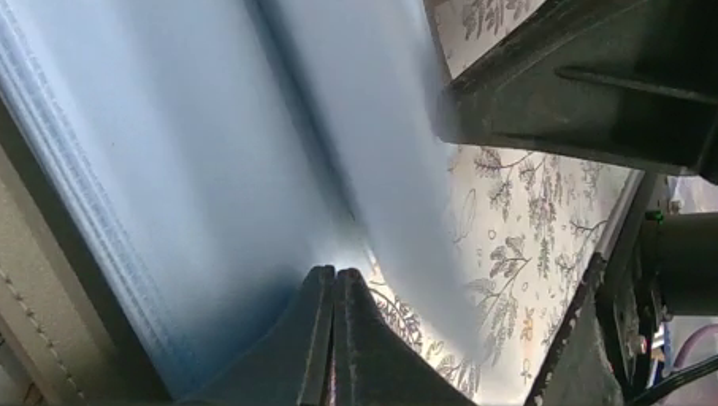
**Question:** What's the camera depth reading for point (520, 371)?
**Answer:** Roughly 26.1 centimeters.

**Question:** Find the distance between point (503, 321) and the camera.
**Answer:** Roughly 25.1 centimeters.

**Question:** Camera-to-point (164, 251) range?
**Answer:** Roughly 10.9 centimeters.

**Question:** If I'm looking through this camera, how far away is point (338, 154)?
**Answer:** Roughly 15.9 centimeters.

**Question:** How far is point (65, 308) from point (503, 321)?
**Answer:** Roughly 18.1 centimeters.

**Question:** nearer the camera? point (378, 18) or point (65, 308)
**Answer:** Point (65, 308).

